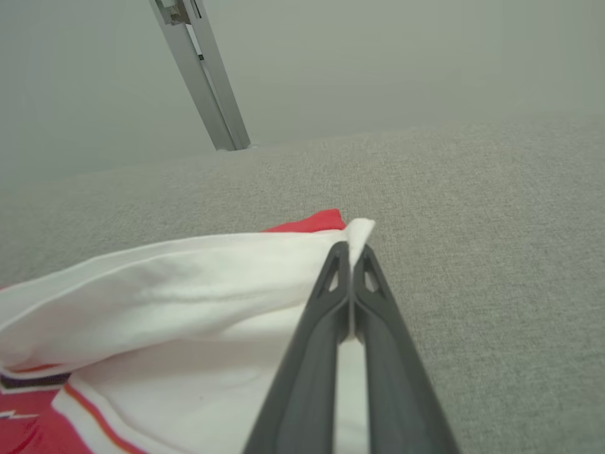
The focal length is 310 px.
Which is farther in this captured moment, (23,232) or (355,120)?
(355,120)

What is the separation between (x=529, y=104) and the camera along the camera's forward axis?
1.832 ft

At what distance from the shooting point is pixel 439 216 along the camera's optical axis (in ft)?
0.66

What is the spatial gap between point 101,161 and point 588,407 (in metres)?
0.82

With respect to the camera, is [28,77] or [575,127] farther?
[28,77]

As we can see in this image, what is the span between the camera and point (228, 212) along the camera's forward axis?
9.86 inches

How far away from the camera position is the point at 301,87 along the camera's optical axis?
1.883 ft

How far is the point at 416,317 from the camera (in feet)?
0.50

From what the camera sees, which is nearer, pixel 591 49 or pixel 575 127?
pixel 575 127

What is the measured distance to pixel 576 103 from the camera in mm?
550

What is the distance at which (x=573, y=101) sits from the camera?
1.795 feet

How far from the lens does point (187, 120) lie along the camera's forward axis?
632mm

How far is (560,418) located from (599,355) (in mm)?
37

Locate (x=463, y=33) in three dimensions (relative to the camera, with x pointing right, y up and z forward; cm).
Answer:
(27.2, 32.9, 49.4)

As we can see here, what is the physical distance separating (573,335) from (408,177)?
0.15 meters

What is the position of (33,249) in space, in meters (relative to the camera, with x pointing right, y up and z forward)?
(-0.214, -0.018, 0.269)

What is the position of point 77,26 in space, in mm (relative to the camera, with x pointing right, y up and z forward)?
(-365, 326, 531)

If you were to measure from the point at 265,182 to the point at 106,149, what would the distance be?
0.56 metres

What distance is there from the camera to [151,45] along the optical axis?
54.6 cm

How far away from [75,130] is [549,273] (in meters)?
0.79

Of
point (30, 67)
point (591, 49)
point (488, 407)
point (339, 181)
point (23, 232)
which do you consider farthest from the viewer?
point (30, 67)

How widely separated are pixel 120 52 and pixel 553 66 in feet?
2.52

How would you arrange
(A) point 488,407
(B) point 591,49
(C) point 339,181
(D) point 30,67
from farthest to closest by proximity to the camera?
(D) point 30,67, (B) point 591,49, (C) point 339,181, (A) point 488,407
